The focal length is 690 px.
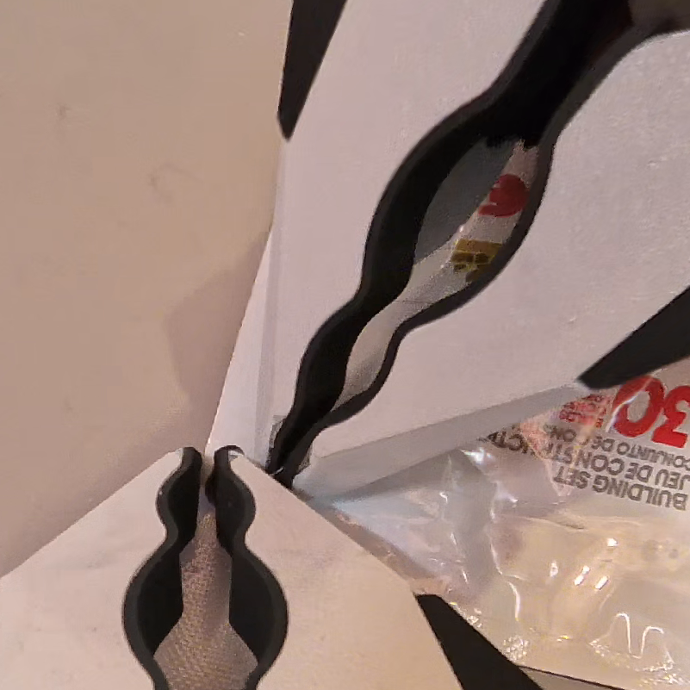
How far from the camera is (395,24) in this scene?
10.8cm

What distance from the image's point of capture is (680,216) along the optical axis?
9.7 cm

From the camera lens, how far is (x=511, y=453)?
161mm

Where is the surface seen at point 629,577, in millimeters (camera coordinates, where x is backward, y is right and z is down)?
(-152, 59, 50)

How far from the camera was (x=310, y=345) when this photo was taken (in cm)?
12.2

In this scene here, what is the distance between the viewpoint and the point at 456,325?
0.364 ft

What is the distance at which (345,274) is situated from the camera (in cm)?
11.7

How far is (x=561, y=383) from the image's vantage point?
106 mm

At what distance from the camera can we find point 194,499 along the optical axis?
0.12m

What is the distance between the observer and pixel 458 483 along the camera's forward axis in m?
0.15
